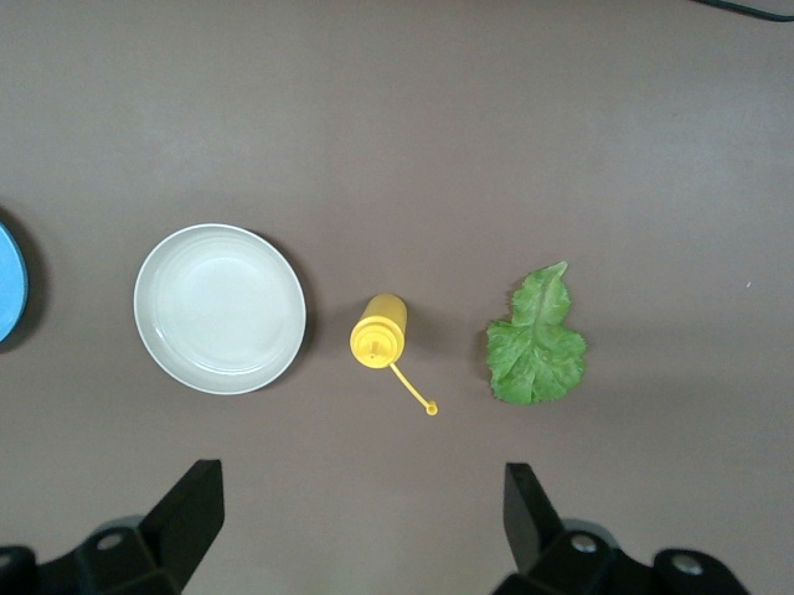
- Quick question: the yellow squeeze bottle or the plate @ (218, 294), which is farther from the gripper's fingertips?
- the plate
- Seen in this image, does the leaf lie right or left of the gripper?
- right
